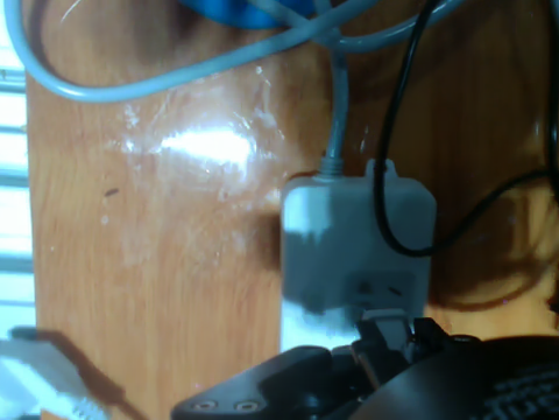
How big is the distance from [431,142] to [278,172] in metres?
0.08

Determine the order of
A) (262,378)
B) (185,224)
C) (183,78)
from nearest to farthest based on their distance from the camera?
(262,378) → (183,78) → (185,224)

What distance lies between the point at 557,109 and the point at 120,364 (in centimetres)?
26.2

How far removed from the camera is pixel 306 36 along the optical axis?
232 mm

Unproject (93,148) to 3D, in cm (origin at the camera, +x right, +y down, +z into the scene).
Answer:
(-9.0, -3.0, 26.0)

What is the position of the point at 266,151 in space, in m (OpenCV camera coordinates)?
(-0.007, -0.029, 0.262)

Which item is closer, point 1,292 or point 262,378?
point 262,378

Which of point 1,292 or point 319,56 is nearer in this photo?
point 319,56

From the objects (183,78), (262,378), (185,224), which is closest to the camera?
(262,378)

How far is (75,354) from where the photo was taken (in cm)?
28.7

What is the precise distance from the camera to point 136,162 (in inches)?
10.31

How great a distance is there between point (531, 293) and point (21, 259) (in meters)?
0.27

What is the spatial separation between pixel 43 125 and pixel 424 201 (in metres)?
0.18

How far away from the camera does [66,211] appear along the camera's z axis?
0.27 metres

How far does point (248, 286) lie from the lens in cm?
27.9

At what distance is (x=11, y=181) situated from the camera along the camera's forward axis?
0.870ft

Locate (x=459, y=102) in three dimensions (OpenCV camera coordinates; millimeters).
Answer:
(89, -53, 257)

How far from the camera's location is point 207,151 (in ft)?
0.86

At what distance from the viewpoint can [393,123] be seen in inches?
10.07

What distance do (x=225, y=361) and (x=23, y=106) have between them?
16.3 centimetres

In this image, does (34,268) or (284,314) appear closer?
(284,314)

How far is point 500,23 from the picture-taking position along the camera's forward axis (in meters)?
0.25

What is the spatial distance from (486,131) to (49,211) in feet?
0.73
